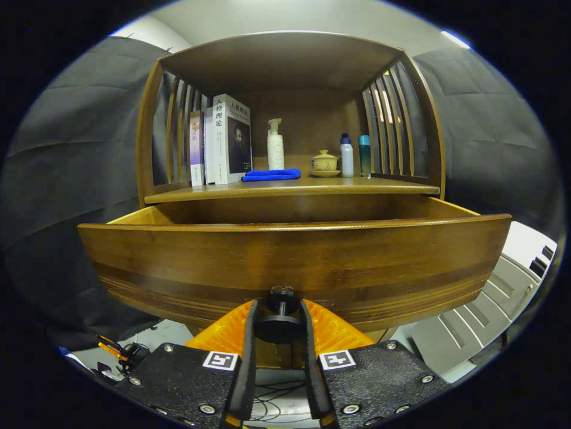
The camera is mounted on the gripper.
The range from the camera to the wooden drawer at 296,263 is 13 centimeters.
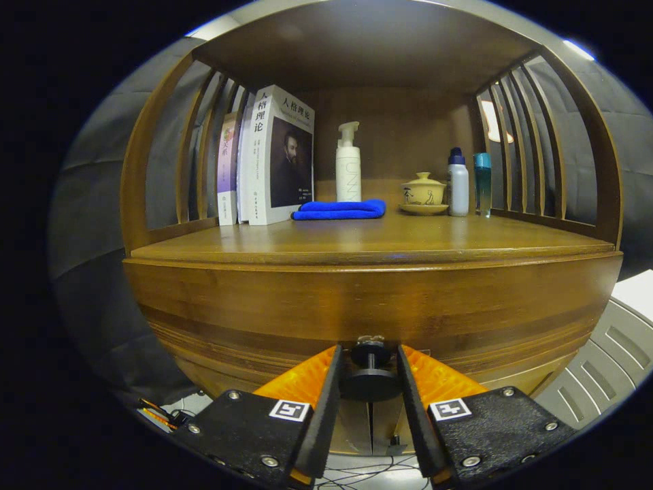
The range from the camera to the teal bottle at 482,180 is 33 centimeters.
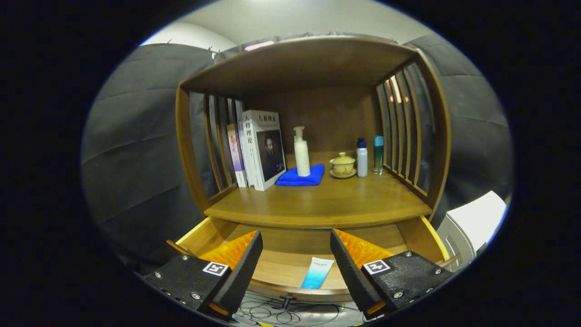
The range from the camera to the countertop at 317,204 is 32 centimeters.
